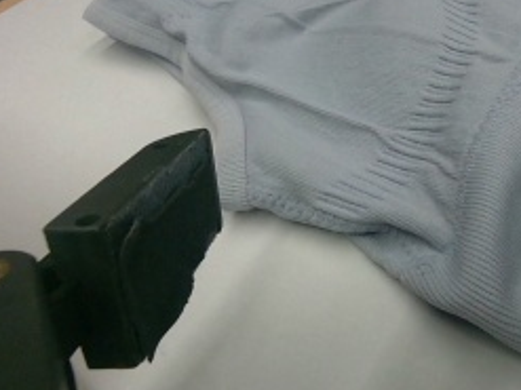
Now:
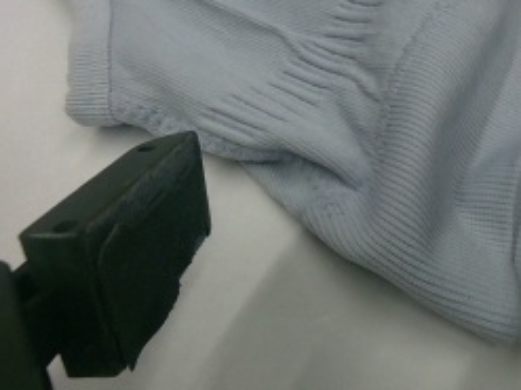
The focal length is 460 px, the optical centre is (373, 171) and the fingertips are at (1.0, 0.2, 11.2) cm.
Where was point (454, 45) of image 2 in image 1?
[515, 130]
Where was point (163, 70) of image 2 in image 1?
[286, 165]
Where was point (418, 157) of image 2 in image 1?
[492, 221]
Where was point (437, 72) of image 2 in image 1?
[502, 153]
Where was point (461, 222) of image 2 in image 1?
out of view
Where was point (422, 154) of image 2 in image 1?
[496, 220]
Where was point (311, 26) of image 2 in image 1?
[396, 122]
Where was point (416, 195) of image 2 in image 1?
[493, 252]
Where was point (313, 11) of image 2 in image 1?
[397, 111]
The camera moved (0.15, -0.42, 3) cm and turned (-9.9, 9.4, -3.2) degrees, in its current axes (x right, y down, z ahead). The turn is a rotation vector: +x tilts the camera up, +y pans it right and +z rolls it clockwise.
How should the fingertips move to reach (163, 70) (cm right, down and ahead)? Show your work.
Match in image 1: (286, 165)
Lens distortion: small
Without the rotation = (286, 165) rotated by (9.9, -9.4, 3.2) degrees = (205, 75)
Disparity in x = 205 - 163 = 42 px
Pixels from centre = 205 - 373 = -168 px
Depth = (focal length * move right - pixels from centre * move ahead) / disparity = (460 * 0.15 - (-168) * 3) / 42 = (69 - (-504)) / 42 = 573 / 42 = 13.6 cm
Right of the camera = (x - centre x) * depth / focal length = (163 - 373) * 13.6 / 460 = -6.2 cm
Down from the camera = (y - centre y) * depth / focal length = (70 - 171) * 13.6 / 460 = -3.0 cm
From the fingertips = (right, down, depth) - fingertips = (-6.2, -3.0, 13.6) - (1.0, 0.2, 11.2) = (-7.2, -3.2, 2.4) cm
Between the fingers? no
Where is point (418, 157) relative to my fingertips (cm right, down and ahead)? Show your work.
Match in image 1: (492, 221)
Lens distortion: small, but there's too little parallax to triangulate reliably
Depth by eye ~ 12.2 cm
Right of the camera = (x - centre x) * depth / focal length = (418 - 373) * 12.2 / 460 = 1.2 cm
Down from the camera = (y - centre y) * depth / focal length = (157 - 171) * 12.2 / 460 = -0.4 cm
From the fingertips = (right, down, depth) - fingertips = (1.2, -0.4, 12.2) - (1.0, 0.2, 11.2) = (0.2, -0.6, 1.0) cm
Between the fingers? maybe
